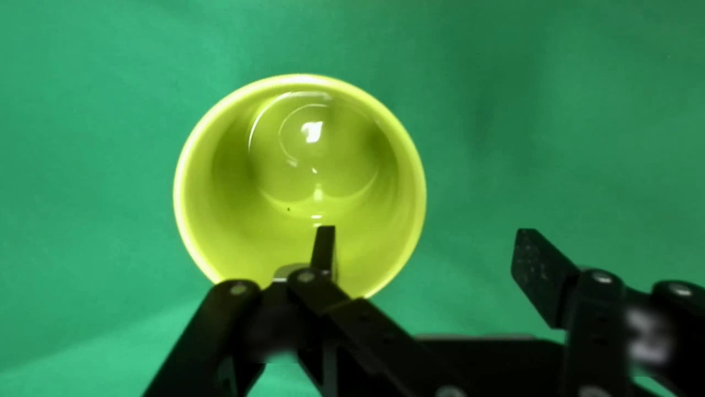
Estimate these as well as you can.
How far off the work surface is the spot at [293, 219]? 0.019 m.
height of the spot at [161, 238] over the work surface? 0.000 m.
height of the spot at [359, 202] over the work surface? 0.016 m.
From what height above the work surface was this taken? 0.231 m.
